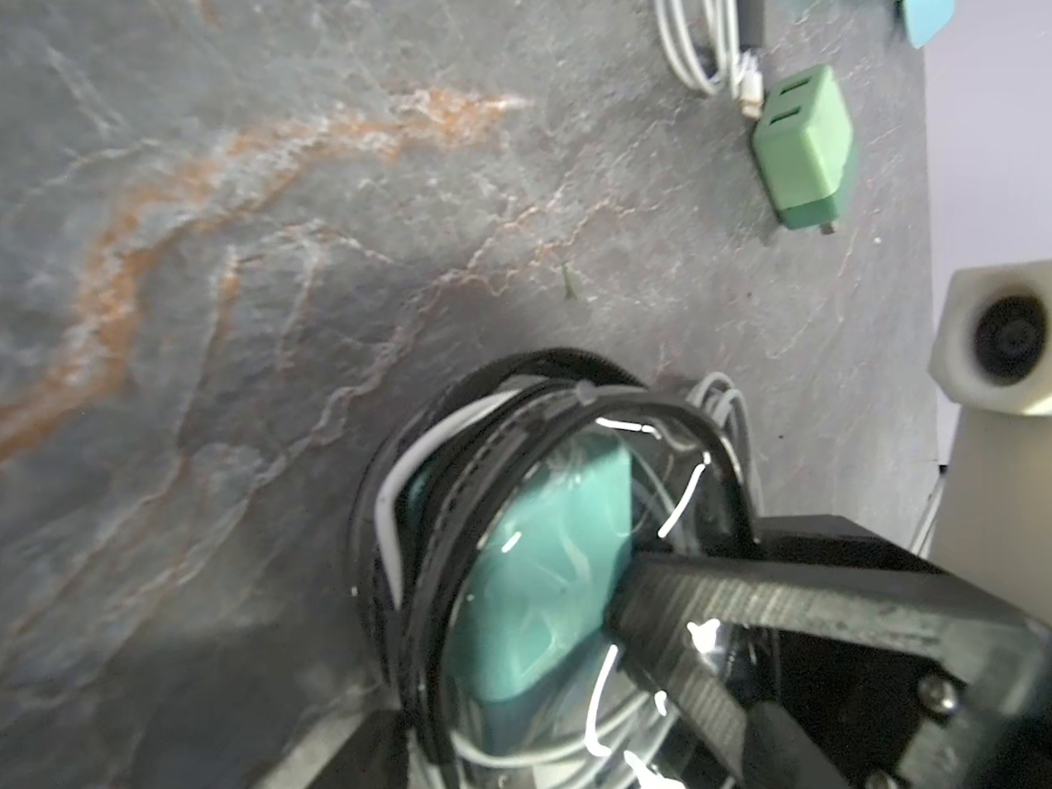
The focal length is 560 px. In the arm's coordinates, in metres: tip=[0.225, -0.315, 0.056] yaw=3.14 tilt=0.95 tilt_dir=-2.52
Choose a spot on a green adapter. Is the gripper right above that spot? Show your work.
Green adapter: at (803, 140)
Where the gripper would land: (428, 677)
Error right in the image ~ 0.150 m
Error up in the image ~ 0.157 m
Image right, in the arm's axes = (cos(yaw), sin(yaw)) = (cos(3.14), sin(3.14)) = (-1.000, 0.002)
Image up, in the arm's axes = (-sin(yaw), cos(yaw)) = (-0.002, -1.000)
Move = error right * image right + error up * image up = 0.150 * (-1.000, 0.002) + 0.157 * (-0.002, -1.000) = (-0.150, -0.157) m
New position = tip + move = (0.225, -0.315) + (-0.150, -0.157) = (0.075, -0.472) m
Length of the move = sqrt((-0.150)**2 + (-0.157)**2) = 0.217 m
Lined up (within 0.02 m)? 0.217 >= 0.02, so no
